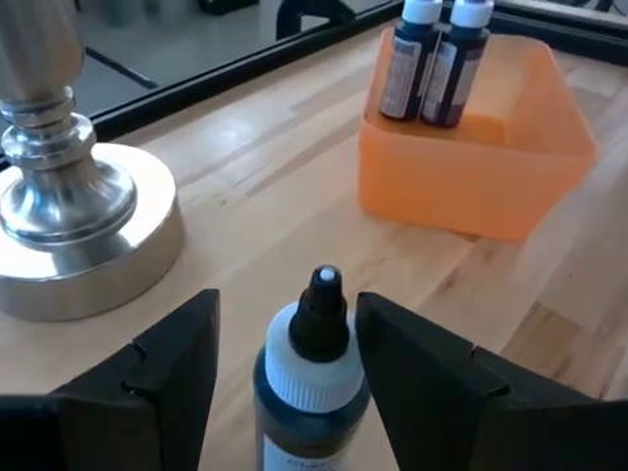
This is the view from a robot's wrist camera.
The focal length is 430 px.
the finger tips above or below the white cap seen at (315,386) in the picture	above
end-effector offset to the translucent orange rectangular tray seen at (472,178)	0.113m right, then 0.006m up, then 0.143m forward
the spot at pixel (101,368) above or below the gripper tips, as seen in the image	below
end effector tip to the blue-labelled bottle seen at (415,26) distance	0.297m
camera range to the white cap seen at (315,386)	0.105m
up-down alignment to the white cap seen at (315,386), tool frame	0.015m down
